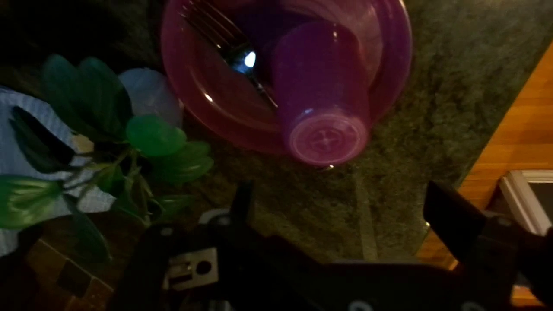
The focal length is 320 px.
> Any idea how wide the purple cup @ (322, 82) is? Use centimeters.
6.1 cm
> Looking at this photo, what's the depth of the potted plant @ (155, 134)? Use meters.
0.191 m
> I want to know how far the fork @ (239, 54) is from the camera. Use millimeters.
241 mm
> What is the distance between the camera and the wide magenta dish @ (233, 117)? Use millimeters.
295 mm
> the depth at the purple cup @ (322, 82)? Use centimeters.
19.4 cm
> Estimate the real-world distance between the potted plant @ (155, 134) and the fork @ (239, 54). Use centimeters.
9.3 cm
